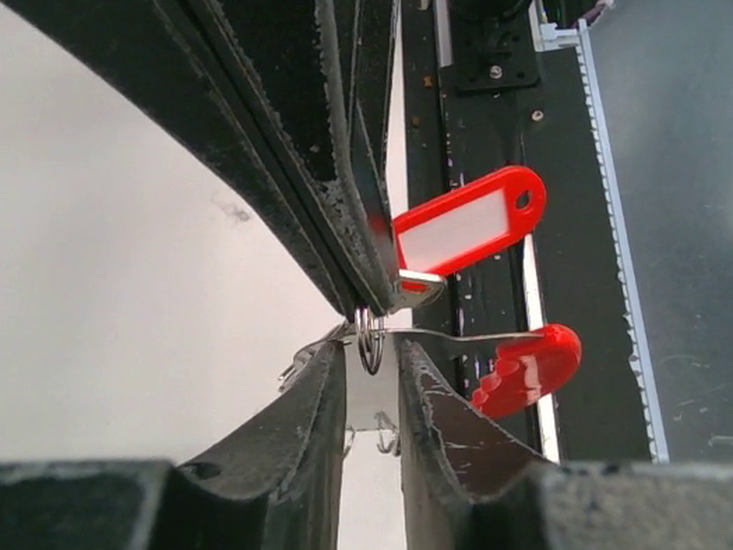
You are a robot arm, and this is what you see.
* **3D dist pixel (430, 321) to pixel (367, 339):** 322 millimetres.
* **3D dist pixel (284, 34) to pixel (500, 298):** 381 millimetres.
* **3D dist pixel (242, 267) to pixel (129, 399):** 132 millimetres.
* **distant one of pixel (430, 321), pixel (20, 179):** Pixel (20, 179).
